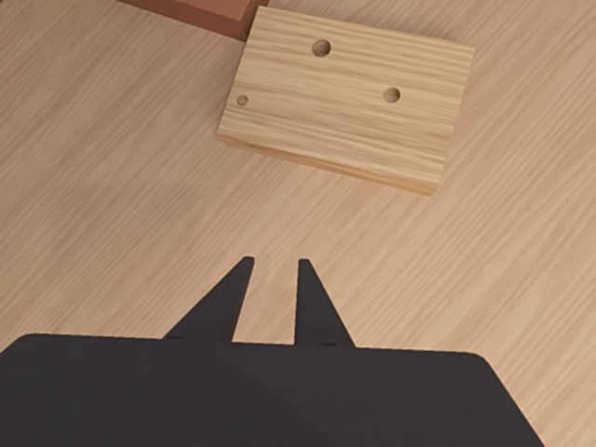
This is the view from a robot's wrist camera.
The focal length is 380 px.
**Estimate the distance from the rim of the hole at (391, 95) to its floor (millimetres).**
8mm.

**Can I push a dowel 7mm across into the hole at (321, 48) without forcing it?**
Yes.

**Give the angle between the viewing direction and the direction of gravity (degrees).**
11°.

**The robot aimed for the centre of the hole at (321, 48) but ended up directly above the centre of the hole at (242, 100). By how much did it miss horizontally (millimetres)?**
55mm.

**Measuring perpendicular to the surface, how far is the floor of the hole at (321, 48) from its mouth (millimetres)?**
14mm.

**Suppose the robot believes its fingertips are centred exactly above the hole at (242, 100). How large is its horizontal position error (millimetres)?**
101mm.

